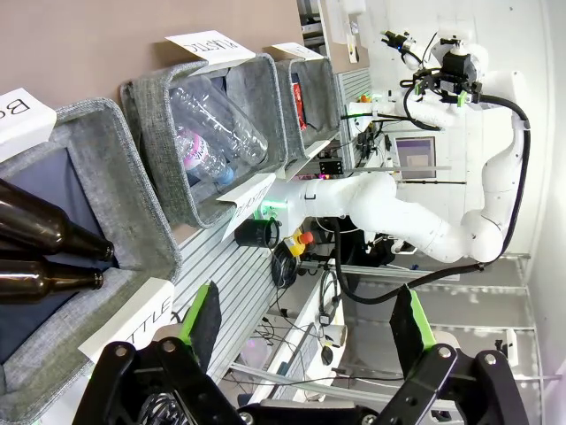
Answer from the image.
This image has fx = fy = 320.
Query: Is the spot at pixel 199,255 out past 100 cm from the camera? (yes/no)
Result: No.
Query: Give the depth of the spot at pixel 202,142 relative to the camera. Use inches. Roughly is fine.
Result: 20 in.
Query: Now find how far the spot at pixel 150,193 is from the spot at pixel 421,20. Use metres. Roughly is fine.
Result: 3.27 m.
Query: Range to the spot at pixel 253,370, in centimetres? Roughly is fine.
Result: 84 cm.
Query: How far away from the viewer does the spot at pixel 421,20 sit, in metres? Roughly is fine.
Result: 2.53 m.
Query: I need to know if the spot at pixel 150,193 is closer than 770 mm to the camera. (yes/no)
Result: Yes.
